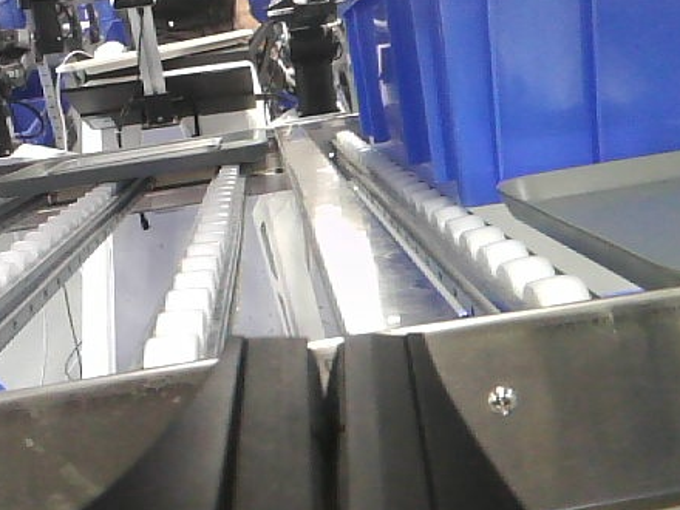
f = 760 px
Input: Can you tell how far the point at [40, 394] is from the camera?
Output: Approximately 216 millimeters
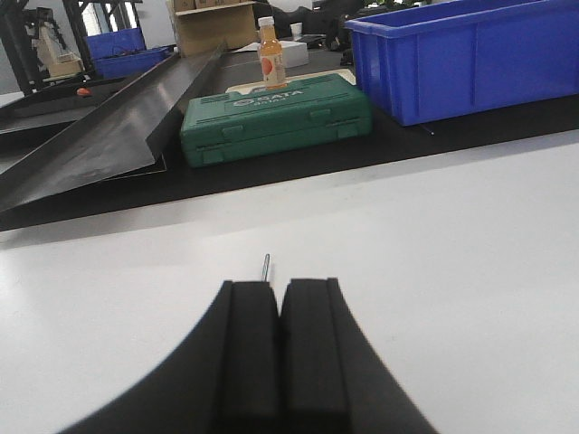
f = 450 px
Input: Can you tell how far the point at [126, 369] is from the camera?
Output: Approximately 426 millimeters
